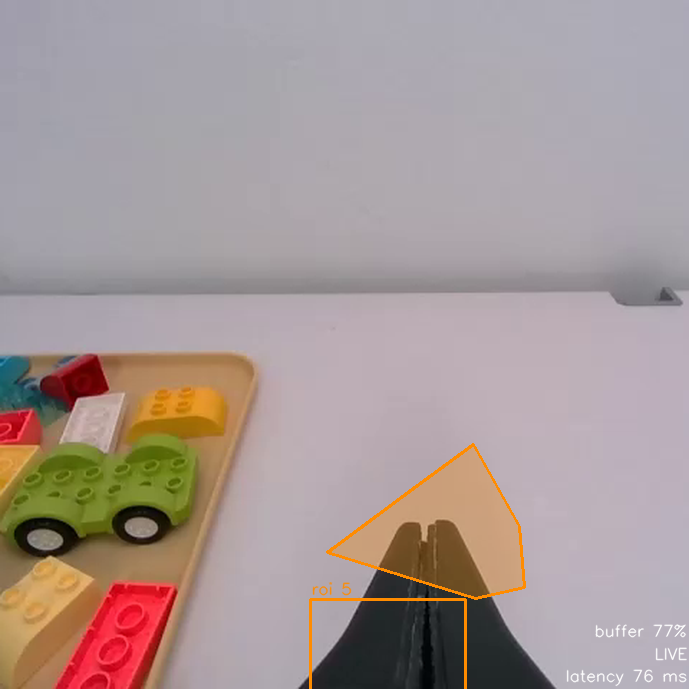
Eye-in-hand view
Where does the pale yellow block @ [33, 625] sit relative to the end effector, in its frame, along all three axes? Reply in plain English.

The fingertips need to go 6.9 in left, 5.8 in down and 3.9 in forward.

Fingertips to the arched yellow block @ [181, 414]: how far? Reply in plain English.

About 12.7 in.

